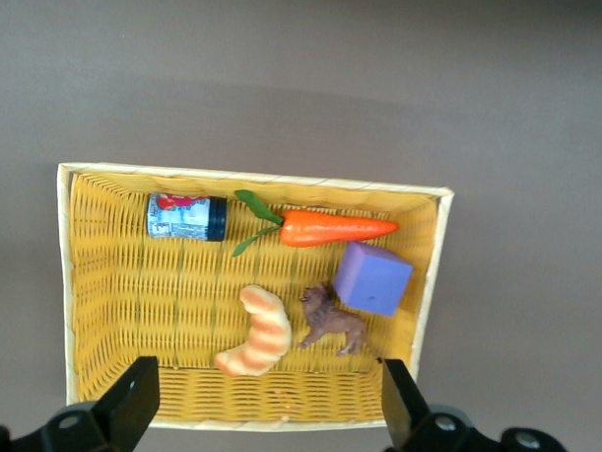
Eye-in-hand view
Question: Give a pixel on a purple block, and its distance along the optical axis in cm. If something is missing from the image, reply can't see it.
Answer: (372, 279), 41.3 cm

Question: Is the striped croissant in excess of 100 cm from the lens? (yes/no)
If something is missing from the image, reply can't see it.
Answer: No

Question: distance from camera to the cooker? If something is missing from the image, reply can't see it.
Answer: can't see it

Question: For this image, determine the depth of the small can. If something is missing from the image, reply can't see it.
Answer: 38.4 cm

